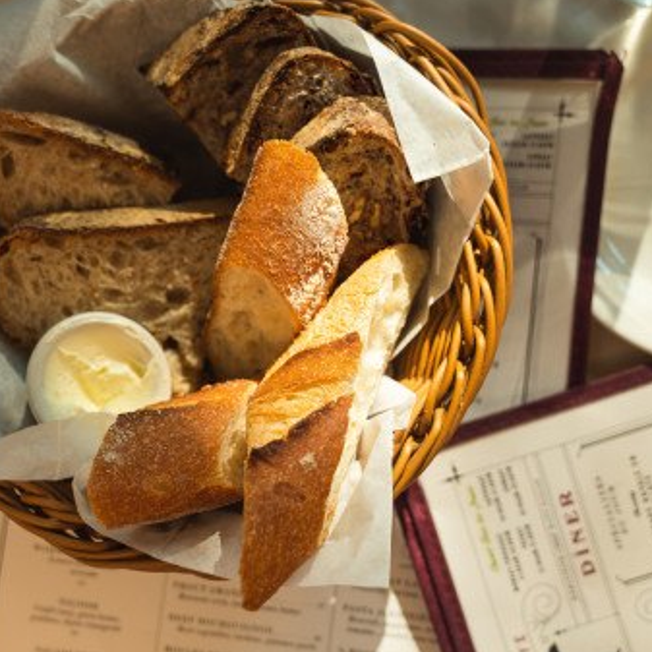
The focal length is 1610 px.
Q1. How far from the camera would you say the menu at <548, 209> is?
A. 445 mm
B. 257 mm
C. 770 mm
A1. C

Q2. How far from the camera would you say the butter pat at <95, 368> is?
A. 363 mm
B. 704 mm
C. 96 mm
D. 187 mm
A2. B

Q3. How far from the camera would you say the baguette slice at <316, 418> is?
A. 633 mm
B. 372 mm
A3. A

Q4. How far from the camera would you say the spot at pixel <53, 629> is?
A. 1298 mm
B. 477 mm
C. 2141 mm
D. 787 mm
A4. D

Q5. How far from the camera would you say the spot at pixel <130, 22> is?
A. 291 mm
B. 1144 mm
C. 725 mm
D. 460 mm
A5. C

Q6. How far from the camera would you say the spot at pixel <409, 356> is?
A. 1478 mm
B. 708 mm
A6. B

